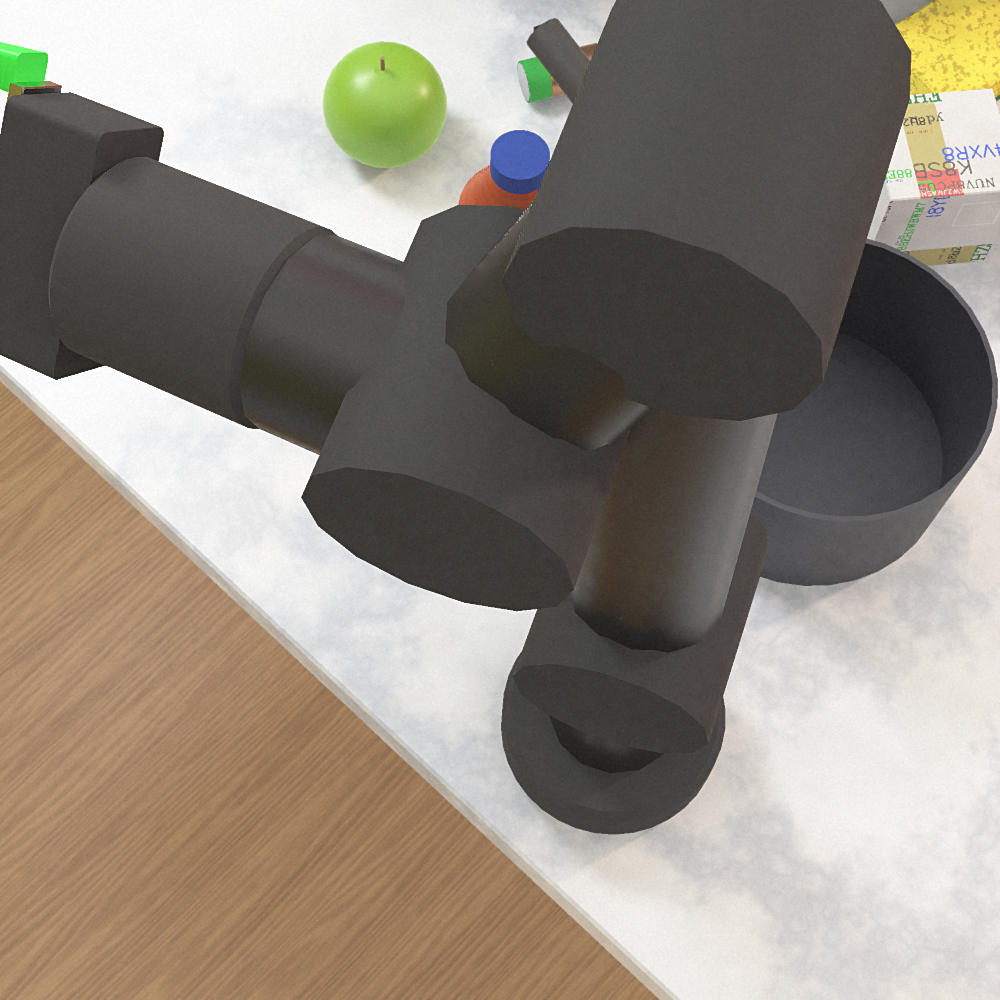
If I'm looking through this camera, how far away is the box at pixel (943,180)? 983 mm
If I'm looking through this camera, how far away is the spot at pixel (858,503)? 980 mm
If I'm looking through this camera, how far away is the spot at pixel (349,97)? 1013 mm
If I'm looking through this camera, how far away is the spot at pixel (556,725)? 879 mm
